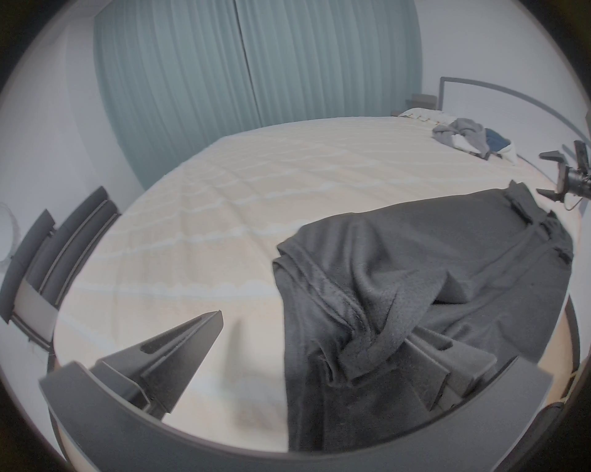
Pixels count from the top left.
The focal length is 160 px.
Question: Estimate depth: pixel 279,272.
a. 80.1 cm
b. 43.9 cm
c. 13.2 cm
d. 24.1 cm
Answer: c.

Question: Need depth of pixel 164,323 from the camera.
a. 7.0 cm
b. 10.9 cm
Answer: b.

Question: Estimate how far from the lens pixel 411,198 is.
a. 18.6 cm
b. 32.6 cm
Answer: a.

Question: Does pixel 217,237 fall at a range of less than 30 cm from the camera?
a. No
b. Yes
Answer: b.

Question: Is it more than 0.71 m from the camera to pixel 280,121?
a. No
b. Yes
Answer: b.

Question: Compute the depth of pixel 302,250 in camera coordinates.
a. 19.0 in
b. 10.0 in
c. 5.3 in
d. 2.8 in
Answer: c.

